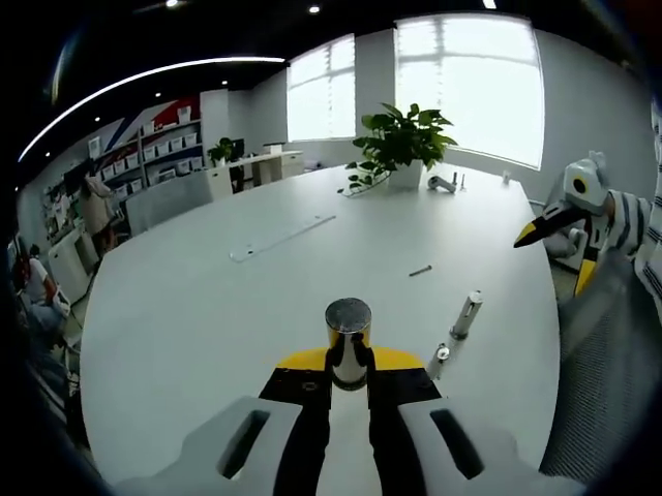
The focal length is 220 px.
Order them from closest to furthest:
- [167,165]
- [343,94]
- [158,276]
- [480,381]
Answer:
[480,381] → [158,276] → [343,94] → [167,165]

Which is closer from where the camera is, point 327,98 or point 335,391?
point 335,391

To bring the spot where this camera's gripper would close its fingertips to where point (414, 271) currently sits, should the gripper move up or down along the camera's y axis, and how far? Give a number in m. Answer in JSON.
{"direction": "up", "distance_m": 0.026}

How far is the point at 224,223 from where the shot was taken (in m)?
0.59

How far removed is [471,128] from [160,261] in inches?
102.84

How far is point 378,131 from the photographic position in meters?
0.81

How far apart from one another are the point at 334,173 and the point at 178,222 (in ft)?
2.77

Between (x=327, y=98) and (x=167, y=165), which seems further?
(x=167, y=165)

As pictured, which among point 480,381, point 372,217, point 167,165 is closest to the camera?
point 480,381

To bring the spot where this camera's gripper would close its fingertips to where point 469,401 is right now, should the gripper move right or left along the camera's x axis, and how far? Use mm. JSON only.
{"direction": "right", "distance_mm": 126}

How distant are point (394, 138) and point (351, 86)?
257.4 cm

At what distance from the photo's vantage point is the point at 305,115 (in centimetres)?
319.2

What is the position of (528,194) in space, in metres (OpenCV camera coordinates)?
(1.909, -0.606, 1.643)

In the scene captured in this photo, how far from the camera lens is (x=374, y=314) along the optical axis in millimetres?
286

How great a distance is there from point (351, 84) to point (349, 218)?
115.69 inches

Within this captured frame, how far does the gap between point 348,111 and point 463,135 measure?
1.68 metres

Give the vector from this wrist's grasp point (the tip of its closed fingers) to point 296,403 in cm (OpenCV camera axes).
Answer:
(-2.1, -0.5, -5.4)

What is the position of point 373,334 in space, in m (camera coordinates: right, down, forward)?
(0.035, 0.102, 0.258)

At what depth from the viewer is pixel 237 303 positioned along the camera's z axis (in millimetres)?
304

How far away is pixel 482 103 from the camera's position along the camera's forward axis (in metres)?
1.54

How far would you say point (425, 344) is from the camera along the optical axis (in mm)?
237

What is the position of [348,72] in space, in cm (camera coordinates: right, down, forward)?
(2.9, -257.8, 235.5)

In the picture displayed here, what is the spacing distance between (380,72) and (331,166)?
166.1cm

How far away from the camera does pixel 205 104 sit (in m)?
3.22

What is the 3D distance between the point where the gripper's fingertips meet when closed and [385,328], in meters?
0.16

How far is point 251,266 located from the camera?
1.290ft

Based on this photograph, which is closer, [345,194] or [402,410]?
[402,410]
